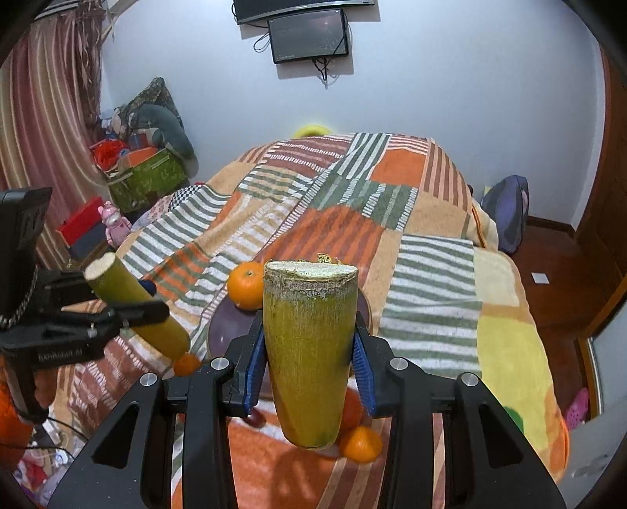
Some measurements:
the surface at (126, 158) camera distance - 42 in.
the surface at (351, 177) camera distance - 21 in.
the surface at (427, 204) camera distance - 17 in.
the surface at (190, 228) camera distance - 18 in.
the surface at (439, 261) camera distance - 13 in.
